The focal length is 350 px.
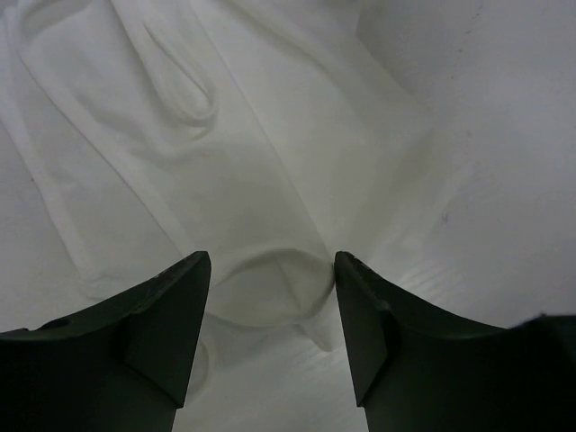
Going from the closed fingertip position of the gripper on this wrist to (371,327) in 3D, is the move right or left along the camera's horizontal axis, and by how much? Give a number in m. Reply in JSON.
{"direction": "right", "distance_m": 0.027}

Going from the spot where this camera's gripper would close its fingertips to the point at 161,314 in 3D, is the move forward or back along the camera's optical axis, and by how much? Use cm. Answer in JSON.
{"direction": "back", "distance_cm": 5.8}

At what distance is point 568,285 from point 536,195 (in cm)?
5.8

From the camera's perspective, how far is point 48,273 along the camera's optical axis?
0.161 meters

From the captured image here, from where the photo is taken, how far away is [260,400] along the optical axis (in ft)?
0.580

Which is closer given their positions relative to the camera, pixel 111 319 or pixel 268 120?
pixel 111 319

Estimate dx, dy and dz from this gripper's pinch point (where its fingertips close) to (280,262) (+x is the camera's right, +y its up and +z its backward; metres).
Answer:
(0.004, -0.004, -0.030)

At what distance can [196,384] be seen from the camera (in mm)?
172

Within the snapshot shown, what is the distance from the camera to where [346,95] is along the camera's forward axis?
18.6 cm

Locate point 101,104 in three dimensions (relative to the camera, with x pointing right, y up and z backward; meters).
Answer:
(-0.086, 0.055, -0.166)

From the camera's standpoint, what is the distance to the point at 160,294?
0.315ft

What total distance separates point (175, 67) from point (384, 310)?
0.499ft

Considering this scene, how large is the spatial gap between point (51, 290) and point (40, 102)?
3.45 inches

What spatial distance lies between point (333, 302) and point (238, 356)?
0.182ft

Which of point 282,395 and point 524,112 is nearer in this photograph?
point 282,395

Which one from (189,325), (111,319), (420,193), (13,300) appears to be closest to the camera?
(111,319)

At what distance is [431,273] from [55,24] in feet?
0.743

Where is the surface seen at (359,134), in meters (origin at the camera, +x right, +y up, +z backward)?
(0.042, 0.046, -0.187)

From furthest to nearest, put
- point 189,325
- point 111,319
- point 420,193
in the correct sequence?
point 420,193 > point 189,325 > point 111,319

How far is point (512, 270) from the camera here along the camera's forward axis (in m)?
0.202

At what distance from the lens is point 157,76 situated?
0.559ft

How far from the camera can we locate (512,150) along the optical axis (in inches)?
7.98

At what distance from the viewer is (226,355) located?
17.4cm

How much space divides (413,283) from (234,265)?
3.85 inches

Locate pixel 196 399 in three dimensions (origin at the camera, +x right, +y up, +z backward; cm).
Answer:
(-4.2, -8.8, -17.2)

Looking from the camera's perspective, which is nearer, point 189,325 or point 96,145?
point 189,325

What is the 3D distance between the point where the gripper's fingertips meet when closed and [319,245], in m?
0.041
